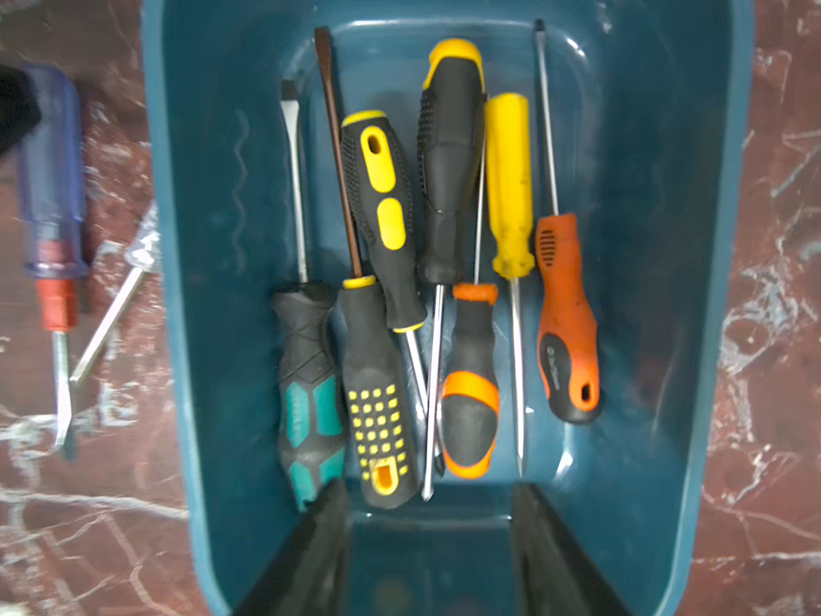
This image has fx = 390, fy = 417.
- When the gripper slides sideways to push the red collar, which side of the gripper leads, left or right, from the camera's view?
- left
- Measuring the gap starting at the gripper and ending at the red collar, which direction would the ruler point, from the camera's view, left or right?
- left
- To lose sight of the teal storage box near [172, 243] as quickly as possible by panning, which way should the camera go, left or right?
- right
